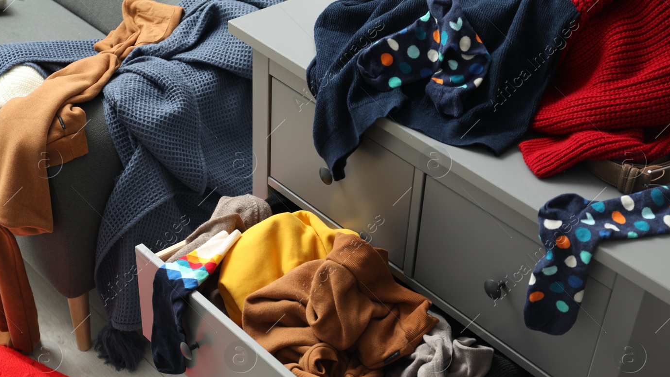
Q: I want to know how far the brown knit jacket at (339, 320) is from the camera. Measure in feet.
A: 5.6 feet
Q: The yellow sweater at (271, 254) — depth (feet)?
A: 6.1 feet
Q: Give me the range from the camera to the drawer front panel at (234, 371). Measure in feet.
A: 5.7 feet
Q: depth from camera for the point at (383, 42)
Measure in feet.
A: 5.5 feet
